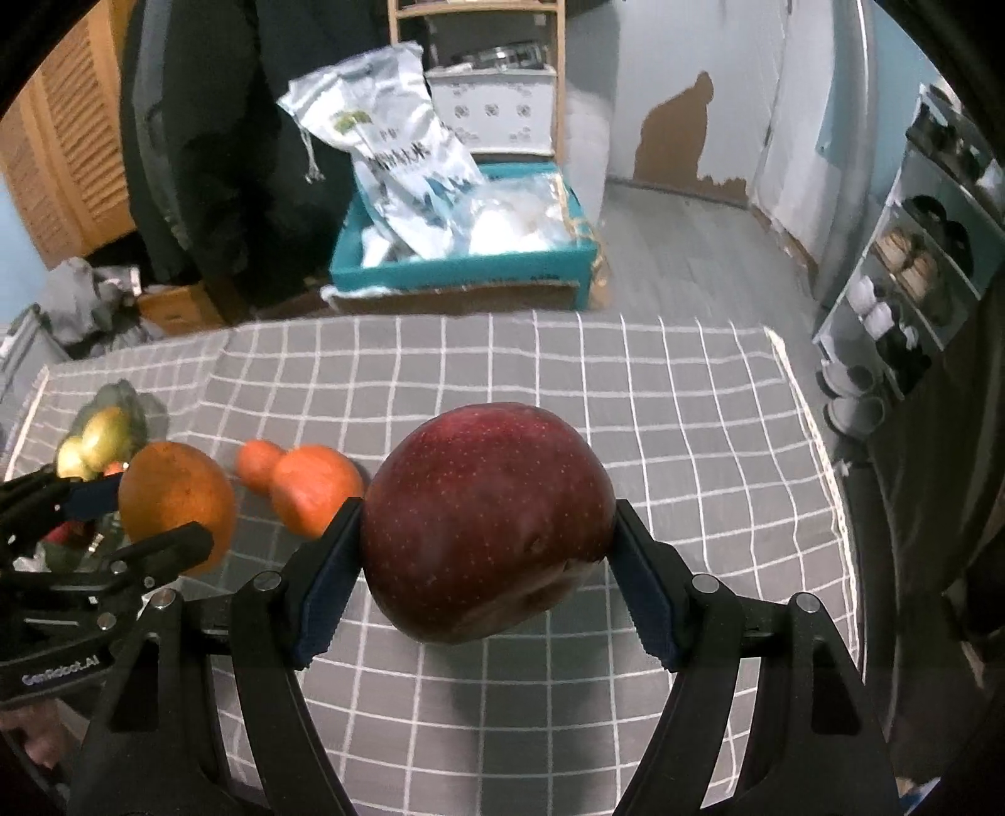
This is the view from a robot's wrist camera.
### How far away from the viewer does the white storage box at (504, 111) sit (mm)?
528 mm.

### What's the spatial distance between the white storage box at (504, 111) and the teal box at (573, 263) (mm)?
344 mm.

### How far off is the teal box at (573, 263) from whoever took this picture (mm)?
463 mm.

